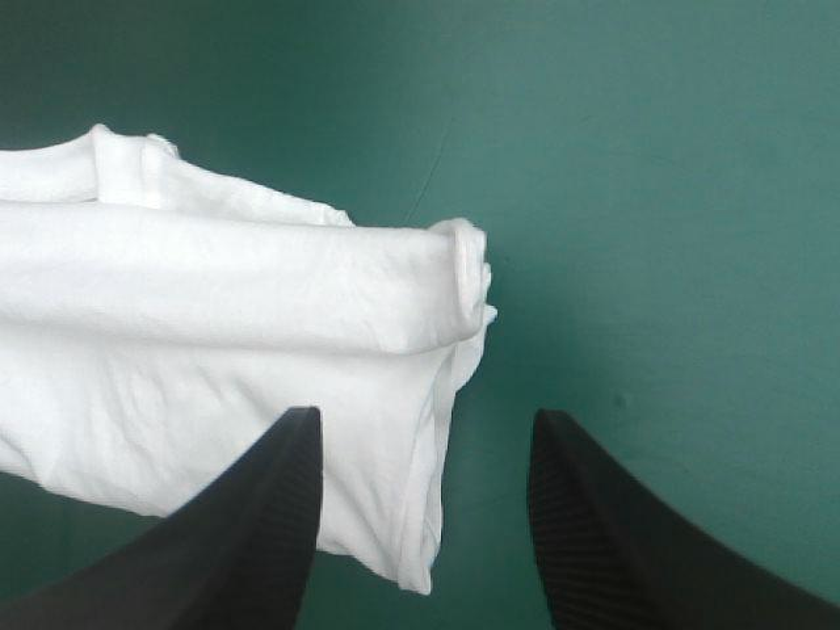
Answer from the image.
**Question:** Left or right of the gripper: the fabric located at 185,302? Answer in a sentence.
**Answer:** The fabric located at 185,302 is positioned to the gripper's left.

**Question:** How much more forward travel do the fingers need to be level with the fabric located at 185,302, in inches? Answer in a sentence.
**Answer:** Measured along the approach axis, the fingertips are short of the fabric located at 185,302 by 4.8 in.

